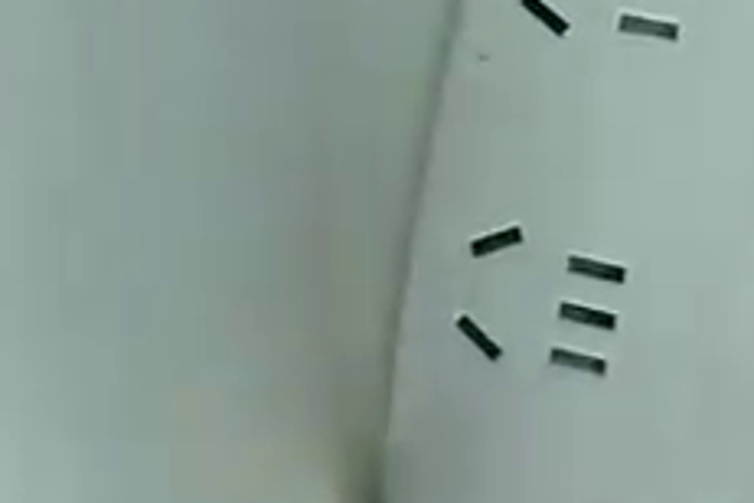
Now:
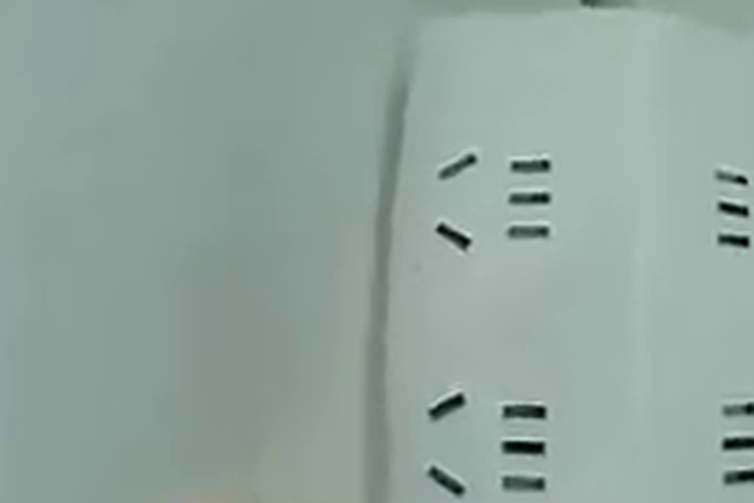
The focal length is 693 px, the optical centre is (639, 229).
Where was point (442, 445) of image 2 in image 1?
[481, 291]
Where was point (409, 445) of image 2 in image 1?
[439, 283]
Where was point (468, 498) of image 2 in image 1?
[504, 365]
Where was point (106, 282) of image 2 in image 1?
[109, 30]
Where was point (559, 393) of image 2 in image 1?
[648, 254]
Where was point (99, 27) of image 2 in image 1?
out of view
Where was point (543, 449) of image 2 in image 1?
[612, 322]
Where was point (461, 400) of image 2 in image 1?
[517, 237]
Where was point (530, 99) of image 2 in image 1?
out of view
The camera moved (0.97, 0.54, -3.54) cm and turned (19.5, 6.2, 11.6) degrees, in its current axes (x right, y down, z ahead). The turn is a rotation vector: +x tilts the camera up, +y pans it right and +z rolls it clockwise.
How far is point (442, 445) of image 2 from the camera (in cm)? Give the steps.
Match in image 1: (481, 291)
Lens distortion: too large to triangulate
Depth by eye ~ 12.0 cm
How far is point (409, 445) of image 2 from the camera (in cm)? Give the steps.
Match in image 1: (439, 283)
Lens distortion: too large to triangulate
Depth by eye ~ 12.2 cm
